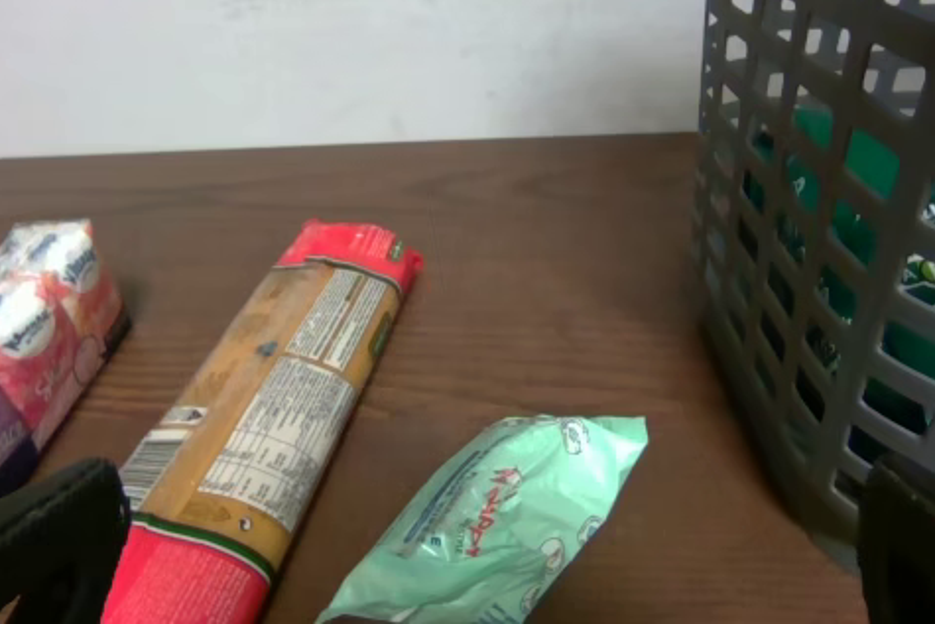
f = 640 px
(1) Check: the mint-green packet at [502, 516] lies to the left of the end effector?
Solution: No.
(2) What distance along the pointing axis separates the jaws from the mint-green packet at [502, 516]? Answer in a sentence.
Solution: The gripper's remaining advance to be level with the mint-green packet at [502, 516] is 93 millimetres.
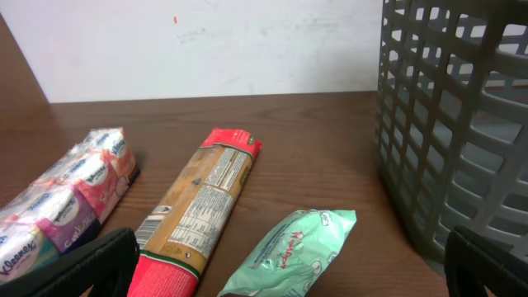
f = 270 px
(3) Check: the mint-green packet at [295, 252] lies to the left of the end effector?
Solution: No.
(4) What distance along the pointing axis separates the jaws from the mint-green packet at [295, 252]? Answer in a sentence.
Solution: The gripper's remaining advance to be level with the mint-green packet at [295, 252] is 92 millimetres.
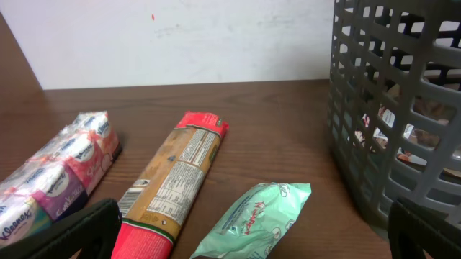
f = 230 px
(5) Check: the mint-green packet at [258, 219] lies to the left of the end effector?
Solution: No.
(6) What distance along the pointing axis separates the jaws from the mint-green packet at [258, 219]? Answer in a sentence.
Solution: The gripper's remaining advance to be level with the mint-green packet at [258, 219] is 93 millimetres.
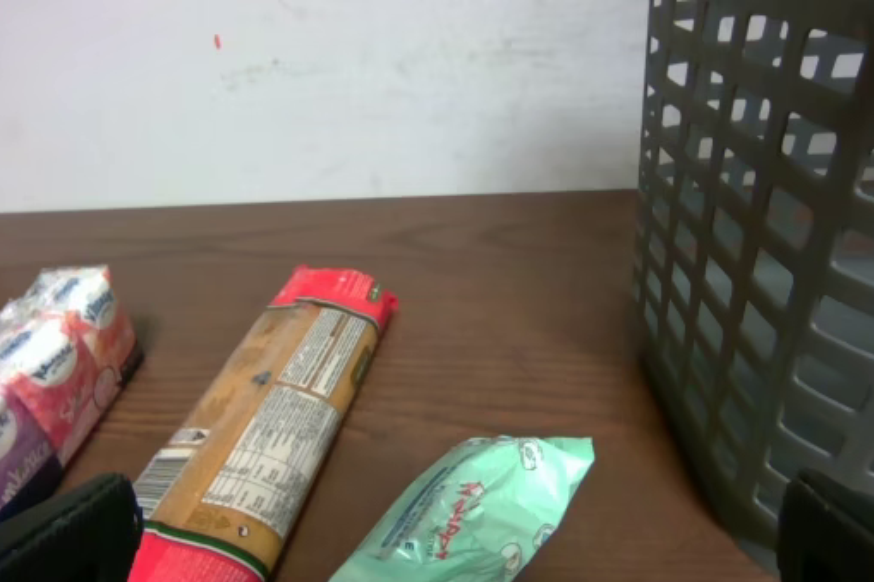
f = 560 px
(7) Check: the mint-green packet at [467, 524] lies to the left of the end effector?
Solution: No.
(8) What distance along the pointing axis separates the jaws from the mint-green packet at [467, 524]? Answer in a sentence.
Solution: The gripper's remaining advance to be level with the mint-green packet at [467, 524] is 93 millimetres.
